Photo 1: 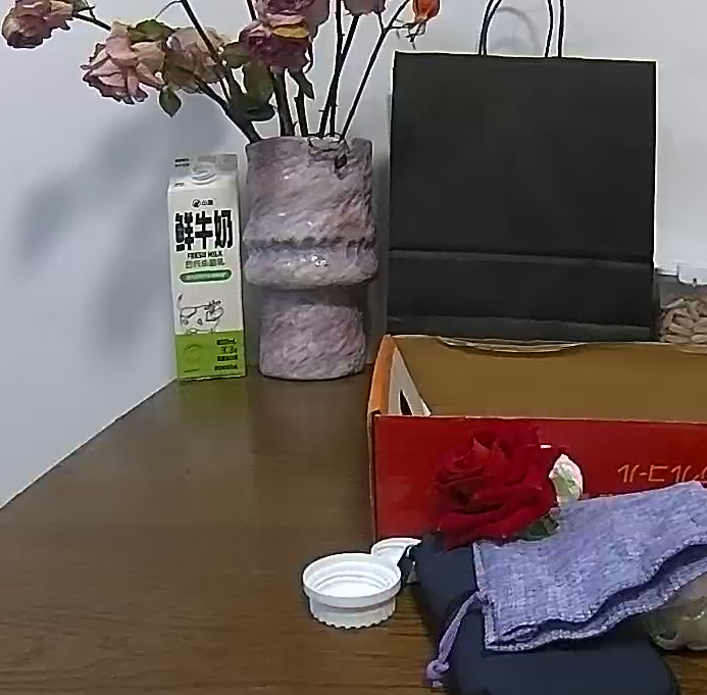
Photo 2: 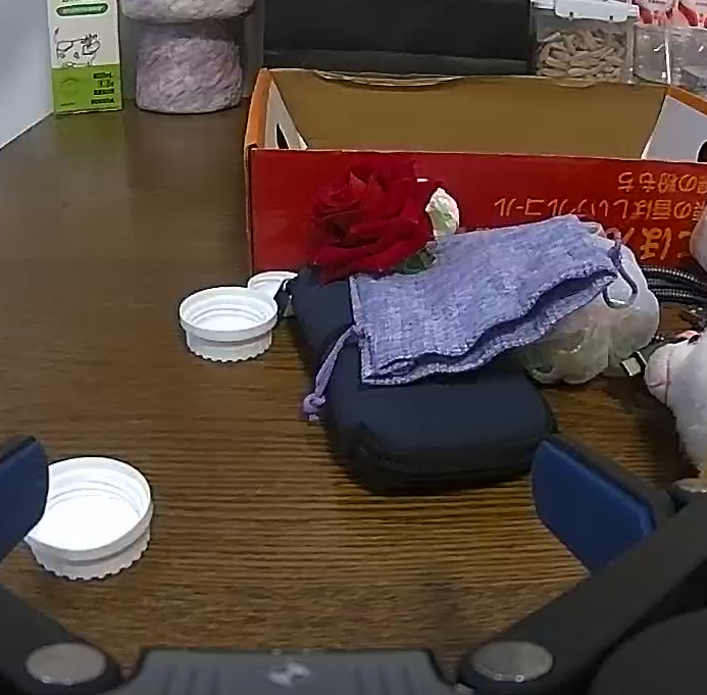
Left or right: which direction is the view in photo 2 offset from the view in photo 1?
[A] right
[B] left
A
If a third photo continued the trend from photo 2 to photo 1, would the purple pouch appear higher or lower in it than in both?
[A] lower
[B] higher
A
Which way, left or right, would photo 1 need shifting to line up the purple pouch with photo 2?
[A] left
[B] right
A
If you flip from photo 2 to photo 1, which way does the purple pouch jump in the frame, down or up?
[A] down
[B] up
A
